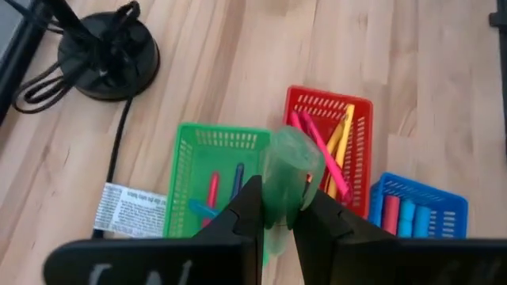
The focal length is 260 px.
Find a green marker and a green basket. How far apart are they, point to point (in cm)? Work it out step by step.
Green marker: at (289, 174), depth: about 7.2 cm
Green basket: at (198, 171), depth: about 34.2 cm
Difference across the image: about 9.0 cm
Depth difference = 34.2 - 7.2 = 27.0 cm
Distance = sqrt(difference across the image^2 + depth difference^2) = sqrt(9.0^2 + 27.0^2) = 28.5 cm
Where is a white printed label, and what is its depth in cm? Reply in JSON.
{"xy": [130, 210], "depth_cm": 32.1}
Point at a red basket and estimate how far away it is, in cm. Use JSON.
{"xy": [360, 107], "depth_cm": 33.7}
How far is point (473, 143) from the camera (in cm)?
39.7
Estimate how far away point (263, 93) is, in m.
0.382
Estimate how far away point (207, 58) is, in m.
0.387
